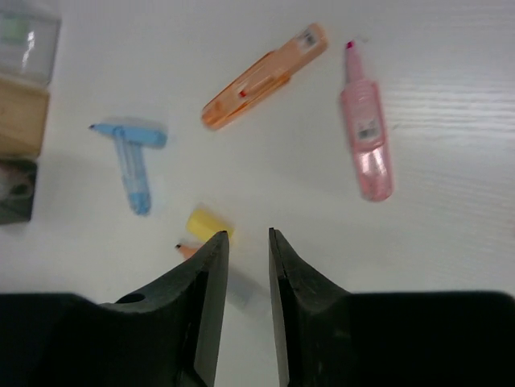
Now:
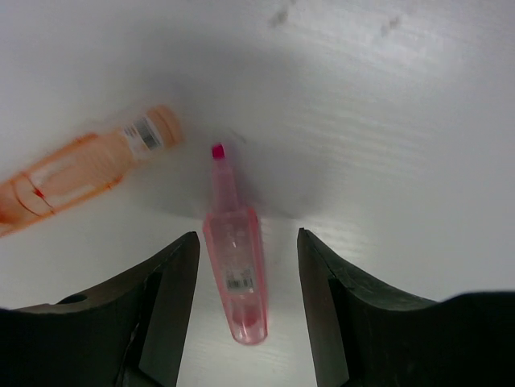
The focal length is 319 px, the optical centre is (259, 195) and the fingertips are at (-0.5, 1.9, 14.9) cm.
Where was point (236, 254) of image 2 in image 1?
[364, 109]
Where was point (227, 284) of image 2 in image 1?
[358, 135]
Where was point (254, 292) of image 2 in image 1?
[379, 139]
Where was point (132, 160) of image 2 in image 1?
[299, 54]
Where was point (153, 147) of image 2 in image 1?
[312, 42]
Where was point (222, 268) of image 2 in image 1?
[354, 123]
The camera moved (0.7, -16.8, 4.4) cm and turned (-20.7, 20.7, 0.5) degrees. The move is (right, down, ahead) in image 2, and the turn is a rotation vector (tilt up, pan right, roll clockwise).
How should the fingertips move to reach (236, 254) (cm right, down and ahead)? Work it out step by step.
Match in image 1: (364, 109)
Lens distortion: small
Without the rotation = (364, 109) rotated by (20.7, -20.7, -0.5) degrees = (250, -27)
Disparity in y = -27 - 254 = -281 px
Pixels from centre = -27 - 195 = -222 px
Depth = (focal length · move down - pixels from centre · move ahead) / disparity = (319 · (-16.8) - (-222) · 4.4) / (-281) = (-5359.2 - (-976.8)) / (-281) = -4382.4 / (-281) = 15.6 cm
Right of the camera = (x - centre x) · depth / focal length = (236 - 259) · 15.6 / 319 = -1.1 cm
Down from the camera = (y - centre y) · depth / focal length = (254 - 195) · 15.6 / 319 = 2.9 cm
Offset = (right, down, depth) - fingertips = (-1.1, 2.9, 15.6) - (-0.5, 1.9, 14.9) = (-0.6, 1.0, 0.7) cm
Between the fingers? maybe
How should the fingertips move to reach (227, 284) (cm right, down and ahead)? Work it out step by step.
Match in image 1: (358, 135)
Lens distortion: small
Without the rotation = (358, 135) rotated by (20.7, -20.7, -0.5) degrees = (243, 6)
Disparity in y = 6 - 284 = -278 px
Pixels from centre = 6 - 195 = -189 px
Depth = (focal length · move down - pixels from centre · move ahead) / disparity = (319 · (-16.8) - (-189) · 4.4) / (-278) = (-5359.2 - (-831.6)) / (-278) = -4527.6 / (-278) = 16.3 cm
Right of the camera = (x - centre x) · depth / focal length = (227 - 259) · 16.3 / 319 = -1.6 cm
Down from the camera = (y - centre y) · depth / focal length = (284 - 195) · 16.3 / 319 = 4.5 cm
Offset = (right, down, depth) - fingertips = (-1.6, 4.5, 16.3) - (-0.5, 1.9, 14.9) = (-1.1, 2.6, 1.4) cm
Between the fingers? no
